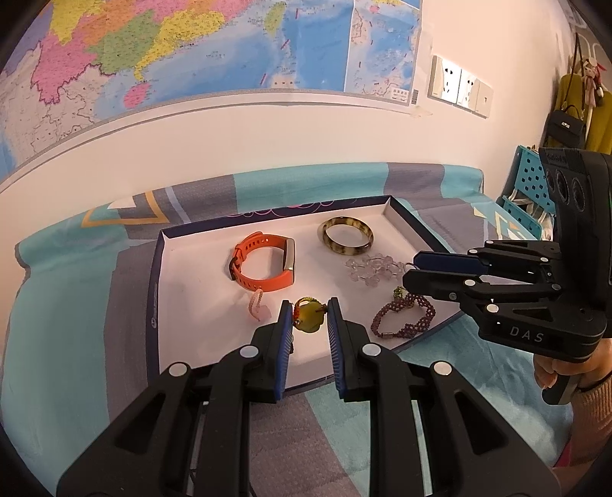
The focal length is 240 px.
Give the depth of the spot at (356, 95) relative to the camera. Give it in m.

0.289 meters

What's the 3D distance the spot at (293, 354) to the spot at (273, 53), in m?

0.325 meters

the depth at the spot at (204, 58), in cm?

18.7 centimeters

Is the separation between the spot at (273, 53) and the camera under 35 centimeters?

Yes

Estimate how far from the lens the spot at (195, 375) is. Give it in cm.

6.7 centimeters

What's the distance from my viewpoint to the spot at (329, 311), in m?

0.109 meters

